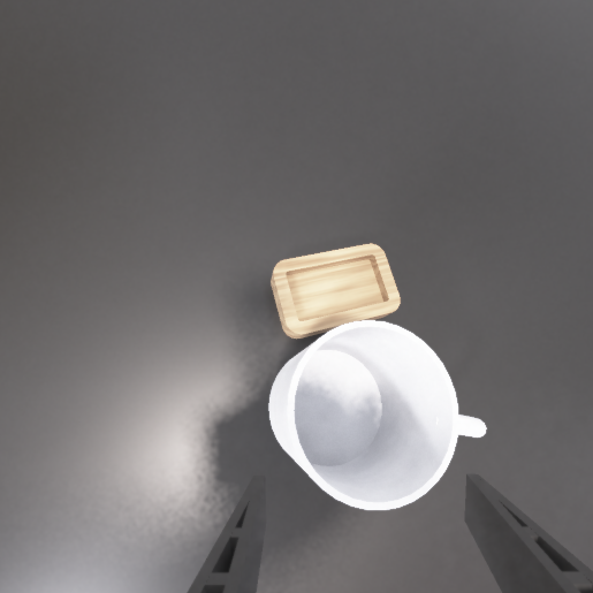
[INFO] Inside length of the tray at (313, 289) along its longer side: 7.1 cm
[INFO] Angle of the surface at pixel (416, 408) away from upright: 0°
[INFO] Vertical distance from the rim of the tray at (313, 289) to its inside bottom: 1.0 cm
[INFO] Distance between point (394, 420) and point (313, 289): 10.7 cm
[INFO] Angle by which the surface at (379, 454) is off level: 90°
